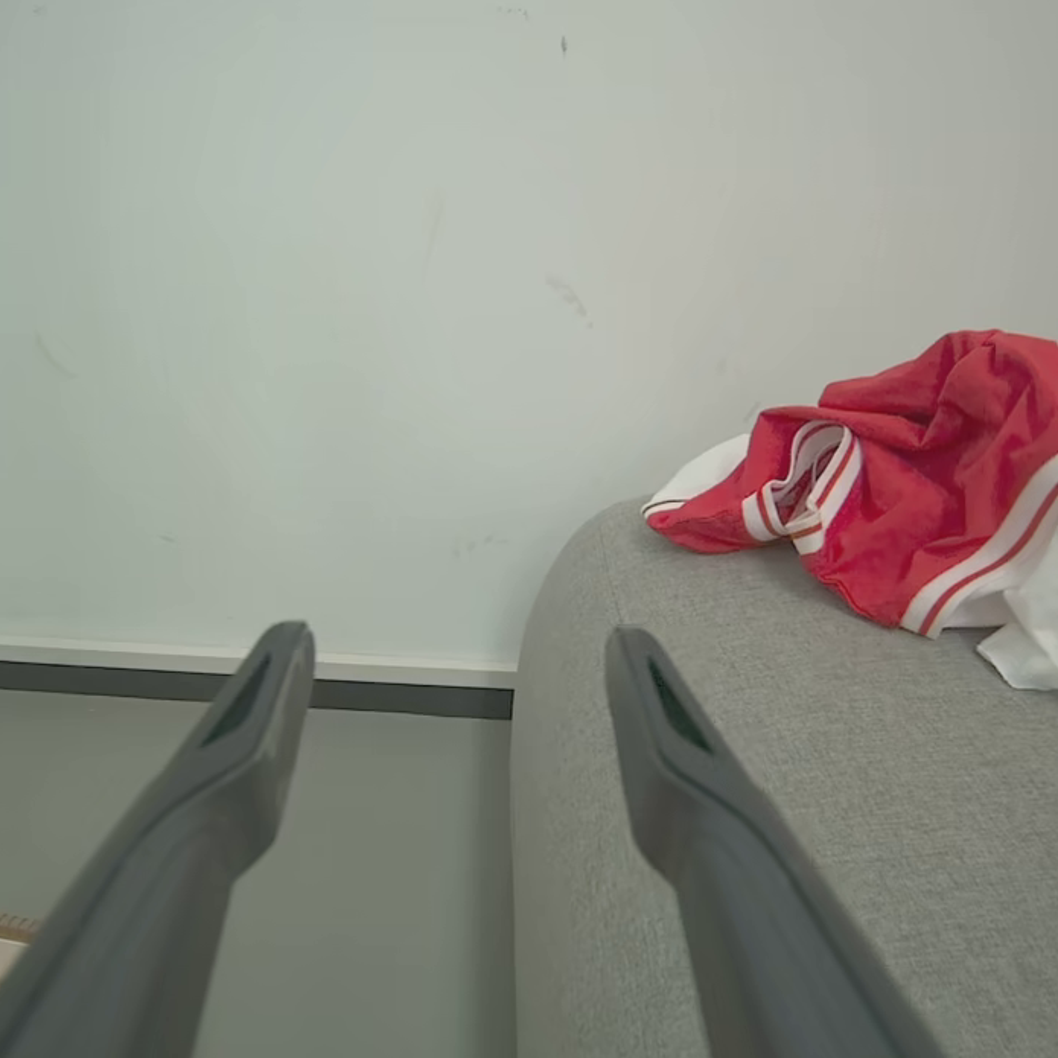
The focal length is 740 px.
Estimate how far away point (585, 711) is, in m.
0.366
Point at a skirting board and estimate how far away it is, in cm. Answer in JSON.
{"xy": [366, 682], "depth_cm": 77.4}
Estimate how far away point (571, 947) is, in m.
0.290
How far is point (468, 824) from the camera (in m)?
0.683
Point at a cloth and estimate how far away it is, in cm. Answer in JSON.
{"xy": [920, 477], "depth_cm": 34.0}
